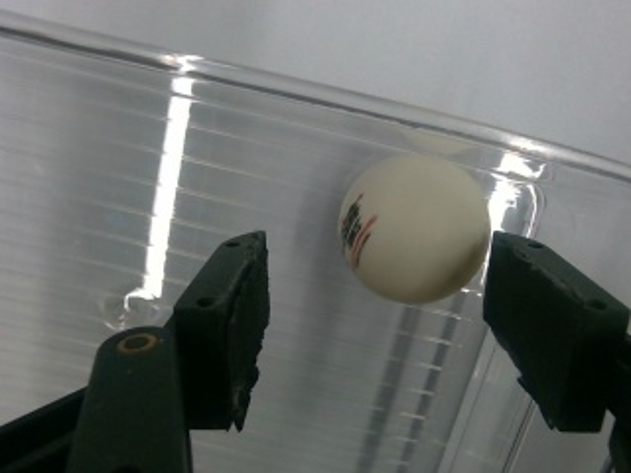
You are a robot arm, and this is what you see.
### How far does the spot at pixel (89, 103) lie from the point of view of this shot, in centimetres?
14.5 cm

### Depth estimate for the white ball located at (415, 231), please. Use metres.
0.104 m

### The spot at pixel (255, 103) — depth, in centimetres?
14.0 cm

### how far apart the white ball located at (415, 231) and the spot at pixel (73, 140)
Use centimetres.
11.8 cm

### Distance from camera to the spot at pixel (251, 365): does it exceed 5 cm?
Yes

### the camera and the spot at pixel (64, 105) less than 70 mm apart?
No

